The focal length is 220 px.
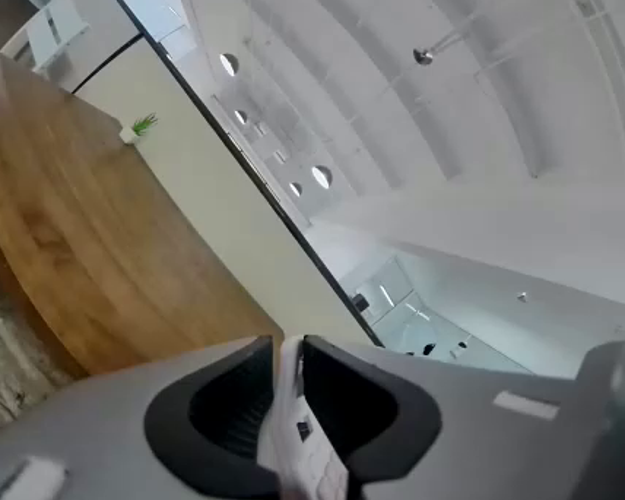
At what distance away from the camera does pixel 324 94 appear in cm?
382.0

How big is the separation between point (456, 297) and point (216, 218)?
401.2 cm

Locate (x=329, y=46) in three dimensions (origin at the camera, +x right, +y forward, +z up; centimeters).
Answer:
(34.7, 293.1, 351.8)

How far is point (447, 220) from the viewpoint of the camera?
9.084ft

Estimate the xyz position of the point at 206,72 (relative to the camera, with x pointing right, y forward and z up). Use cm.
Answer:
(-235.4, 374.2, 398.9)

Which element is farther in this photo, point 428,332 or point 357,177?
point 357,177

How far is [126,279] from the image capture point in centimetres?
25.8

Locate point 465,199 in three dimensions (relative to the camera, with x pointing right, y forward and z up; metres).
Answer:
(2.117, 2.686, 0.662)

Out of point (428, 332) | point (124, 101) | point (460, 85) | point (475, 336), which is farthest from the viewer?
point (428, 332)

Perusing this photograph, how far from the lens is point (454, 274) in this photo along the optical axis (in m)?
3.18

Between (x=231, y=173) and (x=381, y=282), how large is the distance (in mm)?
3784

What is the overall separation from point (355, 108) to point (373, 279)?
3.21 metres

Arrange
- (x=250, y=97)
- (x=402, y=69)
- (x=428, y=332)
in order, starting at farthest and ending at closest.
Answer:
(x=250, y=97)
(x=428, y=332)
(x=402, y=69)

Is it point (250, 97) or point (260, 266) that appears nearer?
point (260, 266)

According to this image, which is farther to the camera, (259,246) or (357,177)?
(357,177)

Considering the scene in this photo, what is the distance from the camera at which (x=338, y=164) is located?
518.8cm

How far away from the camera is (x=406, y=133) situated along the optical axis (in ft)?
10.83

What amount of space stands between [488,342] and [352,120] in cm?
473.9

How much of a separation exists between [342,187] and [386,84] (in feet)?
9.19

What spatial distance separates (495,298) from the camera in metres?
2.68

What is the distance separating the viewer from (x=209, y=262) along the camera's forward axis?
60.6cm

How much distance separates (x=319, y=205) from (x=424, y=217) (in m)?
3.25

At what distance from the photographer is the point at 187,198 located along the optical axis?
0.64m
